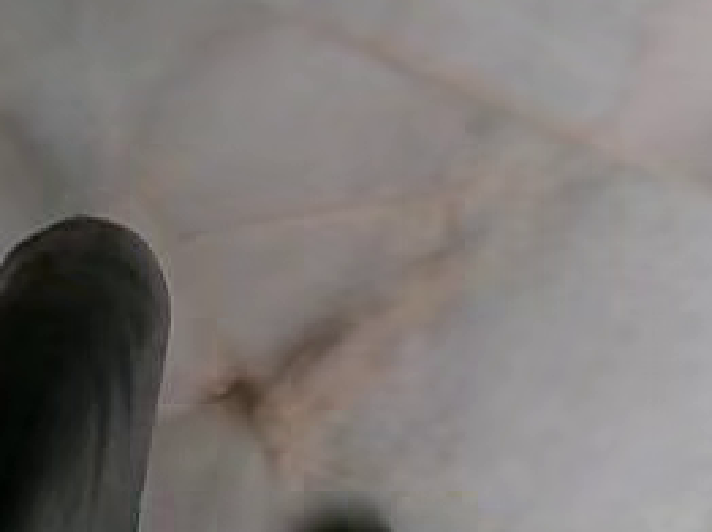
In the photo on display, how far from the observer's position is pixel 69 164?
0.654 m

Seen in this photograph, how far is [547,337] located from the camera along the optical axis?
622 millimetres

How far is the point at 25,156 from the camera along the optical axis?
0.659m

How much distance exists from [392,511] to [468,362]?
94mm

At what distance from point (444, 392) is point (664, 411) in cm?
12.2

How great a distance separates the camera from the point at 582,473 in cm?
61.3

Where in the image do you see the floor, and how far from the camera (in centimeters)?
(577,31), 64.0 centimeters

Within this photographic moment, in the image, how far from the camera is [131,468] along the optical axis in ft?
0.280

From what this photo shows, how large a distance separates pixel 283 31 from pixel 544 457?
0.291 metres

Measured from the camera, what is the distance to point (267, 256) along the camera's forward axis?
2.087ft

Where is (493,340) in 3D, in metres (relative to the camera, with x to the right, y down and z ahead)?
(0.077, 0.042, 0.623)

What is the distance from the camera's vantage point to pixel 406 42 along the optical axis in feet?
2.119

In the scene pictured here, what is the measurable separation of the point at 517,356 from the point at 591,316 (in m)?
0.047

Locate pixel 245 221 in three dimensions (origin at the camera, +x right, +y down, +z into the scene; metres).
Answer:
(-0.065, -0.027, 0.640)

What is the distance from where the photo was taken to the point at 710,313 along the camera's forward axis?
2.027 feet
